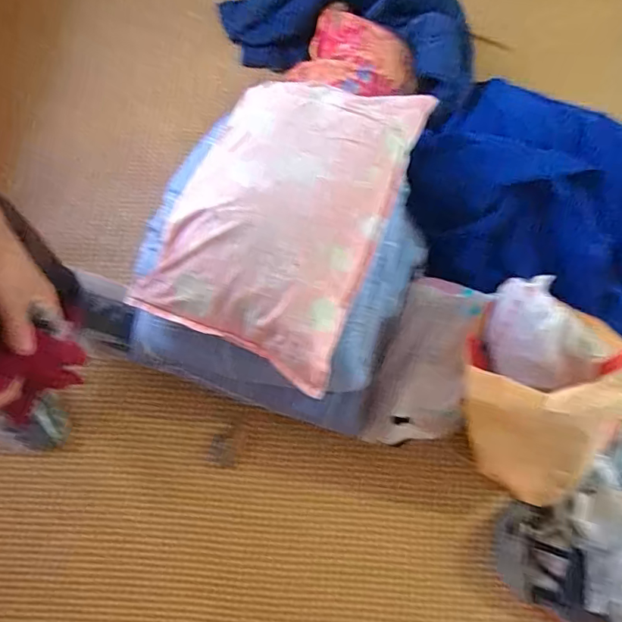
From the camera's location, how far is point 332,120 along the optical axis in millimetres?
813

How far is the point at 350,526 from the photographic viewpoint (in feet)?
3.146

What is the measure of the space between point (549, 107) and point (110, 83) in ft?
3.416

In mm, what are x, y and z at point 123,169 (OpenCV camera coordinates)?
(-457, -344, 1196)

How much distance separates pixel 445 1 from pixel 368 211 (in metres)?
0.604

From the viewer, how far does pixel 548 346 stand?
0.766 m

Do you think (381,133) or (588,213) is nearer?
(381,133)

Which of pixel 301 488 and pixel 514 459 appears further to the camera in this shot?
pixel 301 488

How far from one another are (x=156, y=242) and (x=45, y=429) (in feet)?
1.418

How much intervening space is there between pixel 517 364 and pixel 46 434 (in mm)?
883

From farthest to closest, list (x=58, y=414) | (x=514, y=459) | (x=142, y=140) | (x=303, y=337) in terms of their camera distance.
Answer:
1. (x=142, y=140)
2. (x=58, y=414)
3. (x=514, y=459)
4. (x=303, y=337)

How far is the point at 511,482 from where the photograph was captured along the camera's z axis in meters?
0.878

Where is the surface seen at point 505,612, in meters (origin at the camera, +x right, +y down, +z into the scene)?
(0.363, 0.563, 0.891)

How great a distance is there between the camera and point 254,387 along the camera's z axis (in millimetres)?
889

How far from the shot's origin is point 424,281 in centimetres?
101.3

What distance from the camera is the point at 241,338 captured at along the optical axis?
78.7 cm

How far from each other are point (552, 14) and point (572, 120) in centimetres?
58.7

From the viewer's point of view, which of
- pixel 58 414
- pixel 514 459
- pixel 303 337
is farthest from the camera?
pixel 58 414

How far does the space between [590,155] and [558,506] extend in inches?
27.06

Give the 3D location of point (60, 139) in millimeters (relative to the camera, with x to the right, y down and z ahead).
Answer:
(-608, -414, 1194)

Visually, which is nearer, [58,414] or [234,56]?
[58,414]

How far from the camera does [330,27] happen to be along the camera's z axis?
1170mm

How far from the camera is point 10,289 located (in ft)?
1.517
